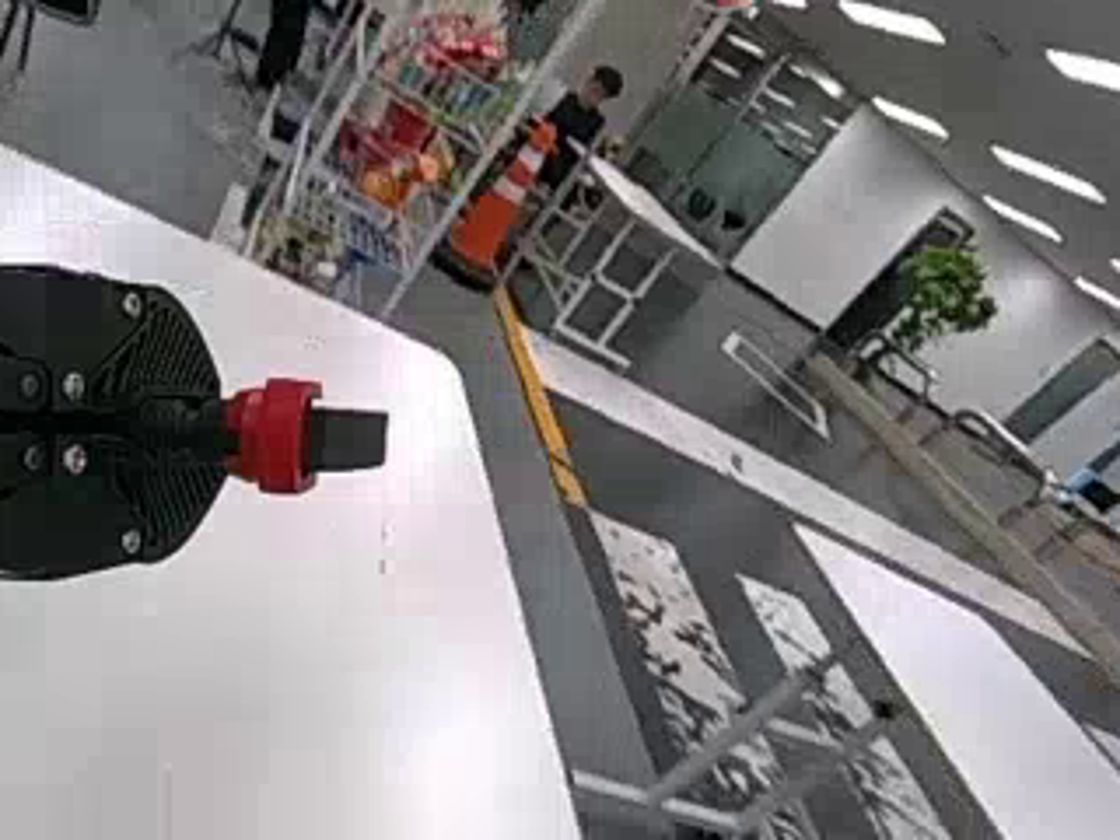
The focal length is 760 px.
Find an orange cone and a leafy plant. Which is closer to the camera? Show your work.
Orange cone: at (481, 236), depth ≈ 350.3 cm
Leafy plant: at (953, 306), depth ≈ 666.4 cm
Depths: 350.3 < 666.4
Closer: orange cone
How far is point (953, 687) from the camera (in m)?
1.123
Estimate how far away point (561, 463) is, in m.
2.738
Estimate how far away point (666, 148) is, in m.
6.934
